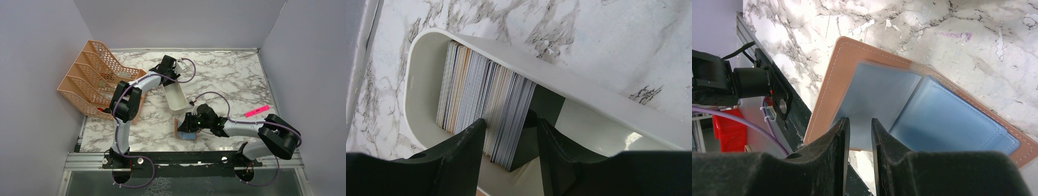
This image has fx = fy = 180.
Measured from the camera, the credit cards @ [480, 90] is 14.6 cm away.
